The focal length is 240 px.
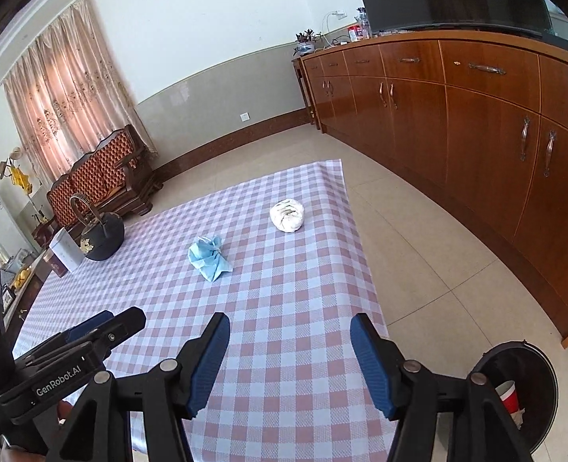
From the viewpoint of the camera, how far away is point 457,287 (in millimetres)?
633

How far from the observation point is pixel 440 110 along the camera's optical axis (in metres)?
0.684

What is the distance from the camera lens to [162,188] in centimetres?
242.4

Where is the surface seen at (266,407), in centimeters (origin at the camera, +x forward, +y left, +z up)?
(16.7, 1.6, -15.0)

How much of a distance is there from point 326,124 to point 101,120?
2.430 meters

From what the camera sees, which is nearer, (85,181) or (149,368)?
(149,368)

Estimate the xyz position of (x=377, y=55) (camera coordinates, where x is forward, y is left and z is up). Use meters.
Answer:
(0.855, -0.426, 0.833)

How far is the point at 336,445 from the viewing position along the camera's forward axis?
126 millimetres

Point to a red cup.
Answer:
(509, 395)

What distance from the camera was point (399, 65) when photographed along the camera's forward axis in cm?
76.1

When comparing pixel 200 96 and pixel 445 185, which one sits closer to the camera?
pixel 445 185

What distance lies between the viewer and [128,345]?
0.875 feet

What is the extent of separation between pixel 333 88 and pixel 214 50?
1436 mm

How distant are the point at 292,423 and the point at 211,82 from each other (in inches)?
106.84

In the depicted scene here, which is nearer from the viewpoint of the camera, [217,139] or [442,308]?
[442,308]

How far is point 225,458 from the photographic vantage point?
133 mm

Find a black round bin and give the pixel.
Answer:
(532, 381)

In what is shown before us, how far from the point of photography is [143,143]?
220.8 centimetres

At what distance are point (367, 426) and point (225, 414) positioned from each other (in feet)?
0.411
